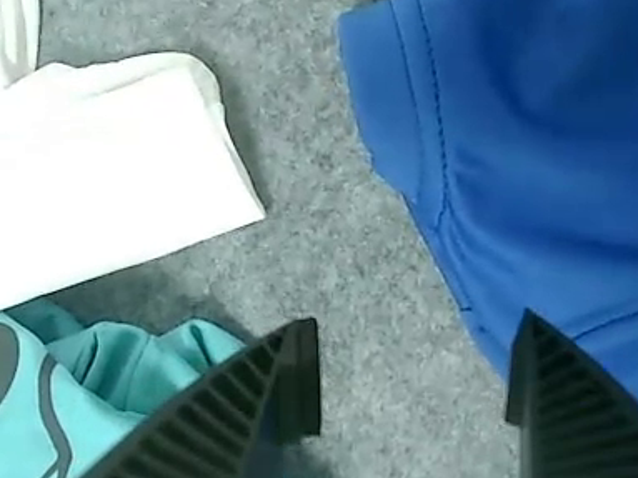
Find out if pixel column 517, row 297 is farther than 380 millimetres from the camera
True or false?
False
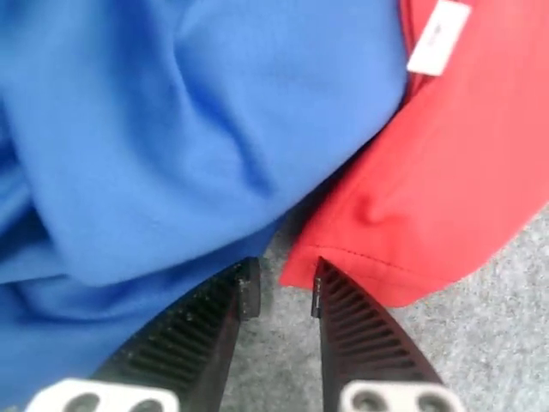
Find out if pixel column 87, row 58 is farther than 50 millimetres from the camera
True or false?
True
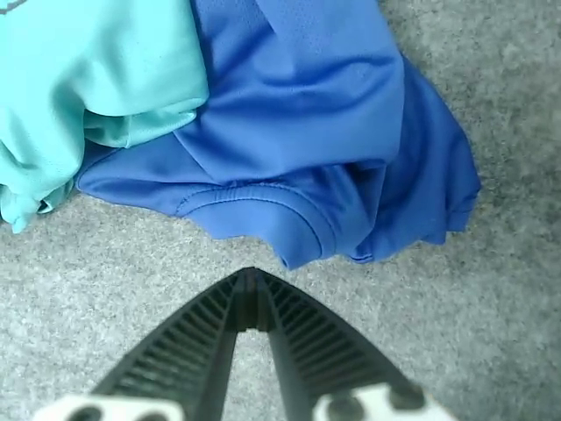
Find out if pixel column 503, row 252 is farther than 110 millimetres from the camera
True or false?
True
